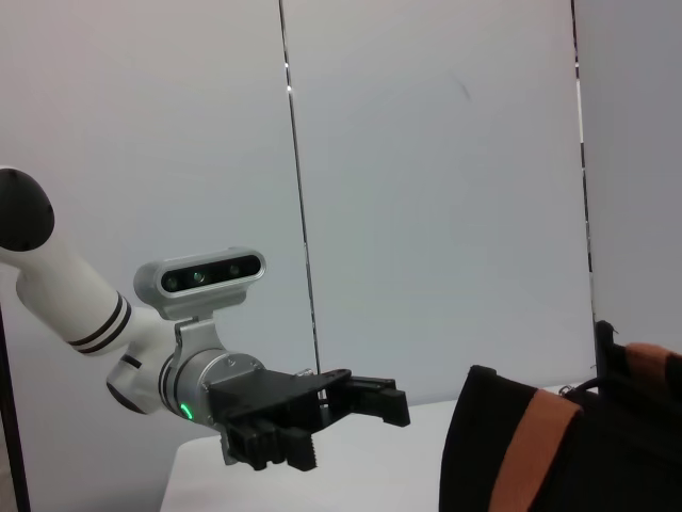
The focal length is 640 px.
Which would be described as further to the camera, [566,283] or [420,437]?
[566,283]

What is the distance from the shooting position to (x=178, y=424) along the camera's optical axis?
0.835 meters

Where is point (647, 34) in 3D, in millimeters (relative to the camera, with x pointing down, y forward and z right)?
(-258, 754, 346)

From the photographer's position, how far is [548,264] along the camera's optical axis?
0.903 metres

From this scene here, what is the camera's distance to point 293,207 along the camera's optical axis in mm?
837

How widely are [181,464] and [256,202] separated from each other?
1.076 ft

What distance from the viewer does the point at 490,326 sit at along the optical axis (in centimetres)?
89.7

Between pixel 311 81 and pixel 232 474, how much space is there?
19.00 inches

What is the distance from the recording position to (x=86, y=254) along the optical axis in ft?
2.623

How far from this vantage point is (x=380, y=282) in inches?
34.06

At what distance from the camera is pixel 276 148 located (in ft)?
2.713

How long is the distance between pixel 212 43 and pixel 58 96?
0.639ft

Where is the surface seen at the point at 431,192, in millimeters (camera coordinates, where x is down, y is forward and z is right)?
(-87, 866, 112)

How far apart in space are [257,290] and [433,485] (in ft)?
1.117

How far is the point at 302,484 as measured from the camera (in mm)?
662

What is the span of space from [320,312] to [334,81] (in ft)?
0.985

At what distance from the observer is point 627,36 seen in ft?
2.594

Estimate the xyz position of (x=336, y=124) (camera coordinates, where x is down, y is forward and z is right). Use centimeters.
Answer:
(-17.3, 83.7, -1.5)

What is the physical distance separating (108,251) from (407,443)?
431mm

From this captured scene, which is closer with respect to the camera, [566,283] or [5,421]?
[5,421]
